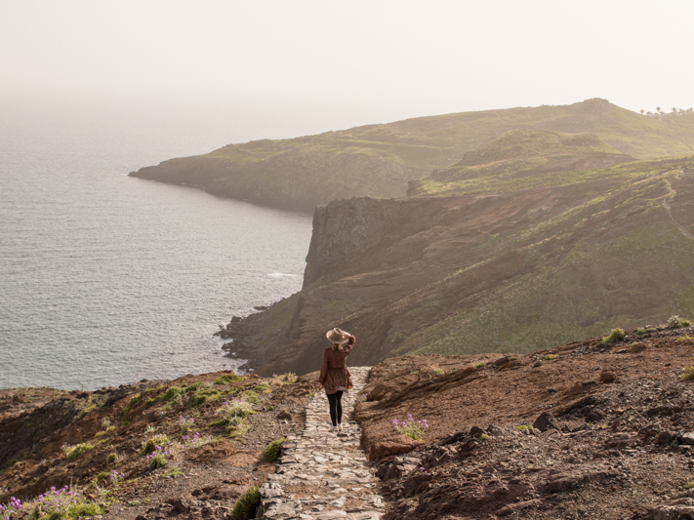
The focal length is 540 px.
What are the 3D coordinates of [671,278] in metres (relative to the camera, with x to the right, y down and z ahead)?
(25.27, 1.46, 42.64)

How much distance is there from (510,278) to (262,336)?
37280 millimetres

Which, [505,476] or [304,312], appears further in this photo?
[304,312]

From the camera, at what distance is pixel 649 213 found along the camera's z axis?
50658 mm

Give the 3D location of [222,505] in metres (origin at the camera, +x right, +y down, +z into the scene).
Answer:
(-2.78, 5.48, 12.03)

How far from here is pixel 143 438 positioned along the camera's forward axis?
22247 mm

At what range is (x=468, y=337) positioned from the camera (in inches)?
1738

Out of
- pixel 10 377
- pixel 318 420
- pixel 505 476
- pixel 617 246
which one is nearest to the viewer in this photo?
pixel 505 476

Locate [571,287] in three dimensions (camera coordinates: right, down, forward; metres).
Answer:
(18.92, 2.31, 45.95)

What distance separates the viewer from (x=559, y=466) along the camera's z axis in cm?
1032

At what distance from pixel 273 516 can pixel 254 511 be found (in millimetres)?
1055

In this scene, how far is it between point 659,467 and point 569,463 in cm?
167

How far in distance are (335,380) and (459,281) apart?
39.4 metres

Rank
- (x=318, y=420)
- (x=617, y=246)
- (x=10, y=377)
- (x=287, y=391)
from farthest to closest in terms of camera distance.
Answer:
1. (x=10, y=377)
2. (x=617, y=246)
3. (x=287, y=391)
4. (x=318, y=420)

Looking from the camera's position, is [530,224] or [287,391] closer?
[287,391]

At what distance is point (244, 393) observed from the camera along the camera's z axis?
25225 mm

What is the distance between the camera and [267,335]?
7502 centimetres

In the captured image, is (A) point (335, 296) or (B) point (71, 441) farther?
(A) point (335, 296)

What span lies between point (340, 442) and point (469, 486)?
6748 mm

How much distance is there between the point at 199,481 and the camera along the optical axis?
47.7 ft

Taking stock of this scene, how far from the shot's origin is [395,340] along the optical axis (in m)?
49.2

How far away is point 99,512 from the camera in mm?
13428

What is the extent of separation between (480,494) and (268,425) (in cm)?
1129
